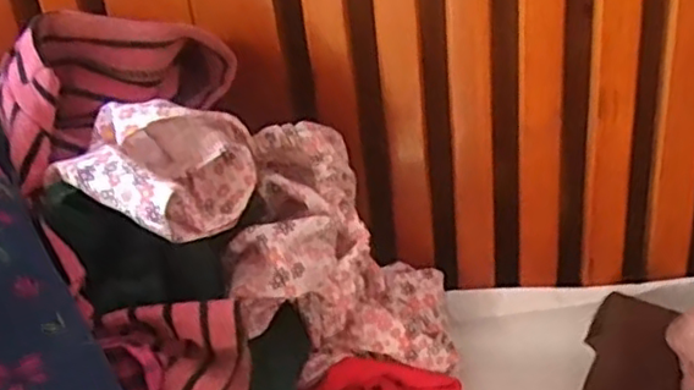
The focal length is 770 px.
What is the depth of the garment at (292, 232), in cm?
45.2
